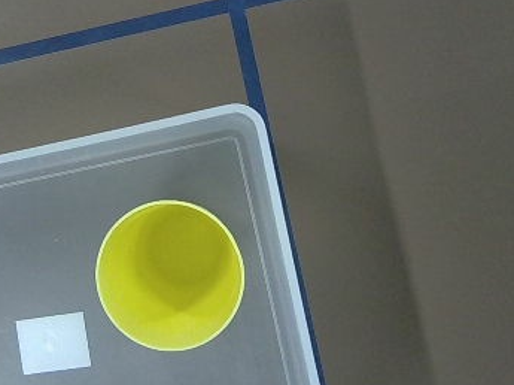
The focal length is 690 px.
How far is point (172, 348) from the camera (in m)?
0.358
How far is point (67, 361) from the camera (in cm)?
44.3
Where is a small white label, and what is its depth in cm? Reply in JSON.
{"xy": [54, 343], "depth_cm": 44.4}
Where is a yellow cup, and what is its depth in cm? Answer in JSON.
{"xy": [169, 267], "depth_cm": 43.5}
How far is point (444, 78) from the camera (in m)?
0.423
